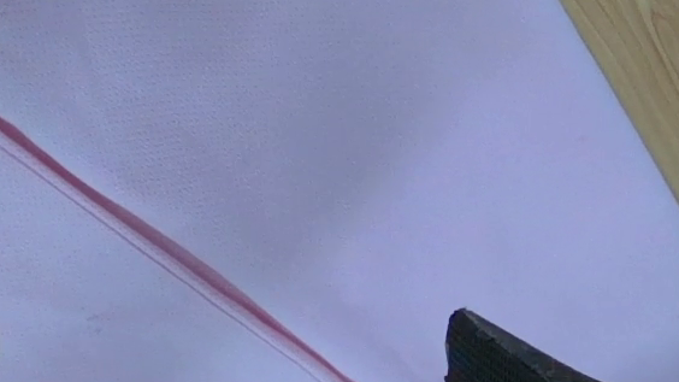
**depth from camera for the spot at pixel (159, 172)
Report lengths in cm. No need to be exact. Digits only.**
21

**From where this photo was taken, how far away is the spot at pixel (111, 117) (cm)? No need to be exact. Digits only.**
20

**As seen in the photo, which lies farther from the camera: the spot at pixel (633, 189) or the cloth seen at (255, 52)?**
spot at pixel (633, 189)

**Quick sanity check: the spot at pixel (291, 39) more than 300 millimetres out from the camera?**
No

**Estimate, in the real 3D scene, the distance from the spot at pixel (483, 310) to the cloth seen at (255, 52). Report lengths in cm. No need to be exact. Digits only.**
14

